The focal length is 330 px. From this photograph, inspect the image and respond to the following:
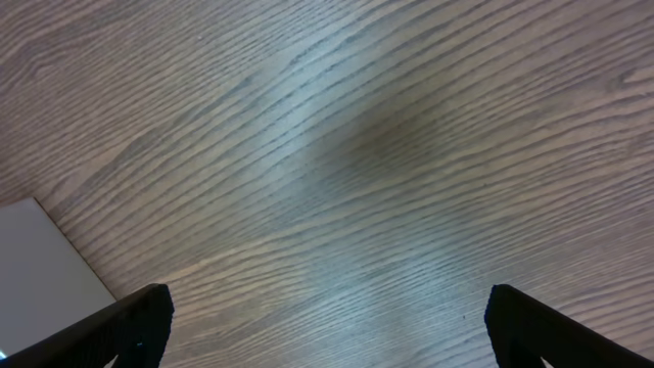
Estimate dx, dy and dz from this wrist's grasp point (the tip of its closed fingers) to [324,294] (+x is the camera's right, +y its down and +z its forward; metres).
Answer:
(0.000, 0.067, 0.205)

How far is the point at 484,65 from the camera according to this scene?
0.784 ft

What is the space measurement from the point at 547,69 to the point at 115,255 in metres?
0.390

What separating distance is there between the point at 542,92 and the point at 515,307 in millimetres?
219

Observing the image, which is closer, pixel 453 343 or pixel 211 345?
pixel 453 343

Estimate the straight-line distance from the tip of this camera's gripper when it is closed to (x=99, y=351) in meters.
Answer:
0.053

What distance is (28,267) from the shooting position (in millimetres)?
262

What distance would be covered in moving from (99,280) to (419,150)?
1.033 feet

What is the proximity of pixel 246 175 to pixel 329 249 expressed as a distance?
9.5 cm

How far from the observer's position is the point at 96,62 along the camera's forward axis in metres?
0.259

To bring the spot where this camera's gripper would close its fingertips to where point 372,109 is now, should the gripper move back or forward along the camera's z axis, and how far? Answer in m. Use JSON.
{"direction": "forward", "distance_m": 0.159}

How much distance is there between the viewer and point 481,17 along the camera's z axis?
0.231 m

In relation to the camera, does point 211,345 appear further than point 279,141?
Yes

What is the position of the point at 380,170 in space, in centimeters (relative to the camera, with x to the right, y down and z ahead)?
(4.5, -1.0, 26.6)

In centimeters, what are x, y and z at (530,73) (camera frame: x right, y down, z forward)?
(15.0, -7.9, 23.8)

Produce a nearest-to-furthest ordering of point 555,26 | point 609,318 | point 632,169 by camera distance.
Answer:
point 555,26 < point 632,169 < point 609,318

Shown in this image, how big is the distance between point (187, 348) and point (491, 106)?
0.352 metres

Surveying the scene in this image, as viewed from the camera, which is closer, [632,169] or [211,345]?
[632,169]

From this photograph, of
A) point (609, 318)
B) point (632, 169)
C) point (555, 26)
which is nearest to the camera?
point (555, 26)

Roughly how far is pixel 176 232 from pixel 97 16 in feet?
0.594

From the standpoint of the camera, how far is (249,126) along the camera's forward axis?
264 millimetres

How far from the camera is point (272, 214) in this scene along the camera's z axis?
283mm

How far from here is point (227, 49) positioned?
249 millimetres

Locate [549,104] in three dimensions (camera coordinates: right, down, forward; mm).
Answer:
(166, -58, 243)

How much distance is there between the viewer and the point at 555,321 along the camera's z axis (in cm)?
6.9

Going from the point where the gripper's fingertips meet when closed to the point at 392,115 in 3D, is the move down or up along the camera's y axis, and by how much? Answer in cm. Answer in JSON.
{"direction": "up", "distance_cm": 8.6}

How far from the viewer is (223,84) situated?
25.6cm
